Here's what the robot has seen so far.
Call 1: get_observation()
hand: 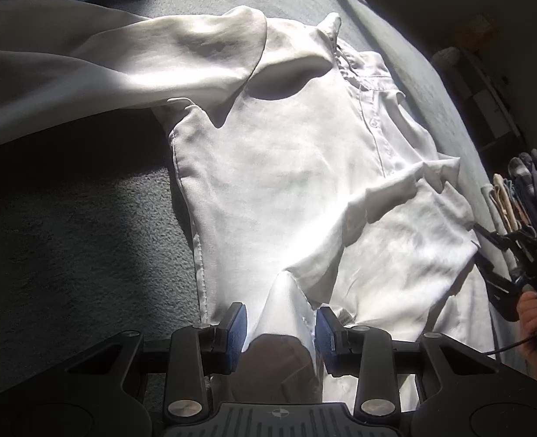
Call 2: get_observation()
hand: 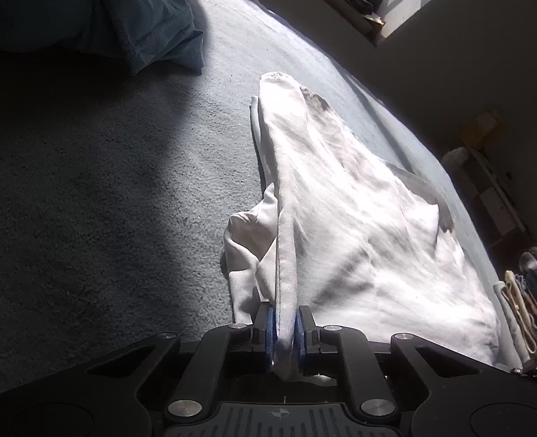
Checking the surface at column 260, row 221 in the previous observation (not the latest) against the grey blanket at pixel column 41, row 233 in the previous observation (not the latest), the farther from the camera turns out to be the surface at column 260, row 221 in the previous observation (not the latest).
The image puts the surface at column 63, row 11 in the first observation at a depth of 14 cm.
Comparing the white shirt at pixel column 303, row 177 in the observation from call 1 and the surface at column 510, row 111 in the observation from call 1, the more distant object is the surface at column 510, row 111 in the observation from call 1.
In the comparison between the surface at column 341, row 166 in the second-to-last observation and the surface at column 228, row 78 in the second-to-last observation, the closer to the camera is the surface at column 228, row 78 in the second-to-last observation.
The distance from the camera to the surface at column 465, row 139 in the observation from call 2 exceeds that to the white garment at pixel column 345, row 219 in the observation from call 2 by 135 cm.
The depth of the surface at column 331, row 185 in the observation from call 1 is 25 cm.
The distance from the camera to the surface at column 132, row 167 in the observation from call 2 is 15 cm.
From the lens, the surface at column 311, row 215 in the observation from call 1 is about 22 cm away.
